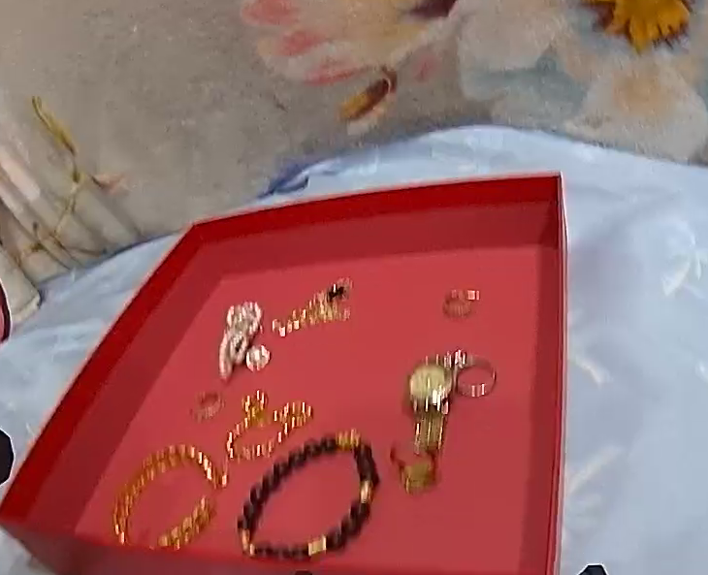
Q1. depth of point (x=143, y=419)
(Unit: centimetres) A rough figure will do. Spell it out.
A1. Thirty-two centimetres

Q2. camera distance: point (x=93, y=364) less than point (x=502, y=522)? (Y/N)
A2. N

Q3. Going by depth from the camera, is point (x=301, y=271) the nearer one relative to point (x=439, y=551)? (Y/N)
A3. N

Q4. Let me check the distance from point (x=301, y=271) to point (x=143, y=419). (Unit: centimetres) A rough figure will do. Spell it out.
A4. Fourteen centimetres

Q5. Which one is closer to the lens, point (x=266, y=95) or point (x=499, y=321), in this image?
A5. Point (x=499, y=321)

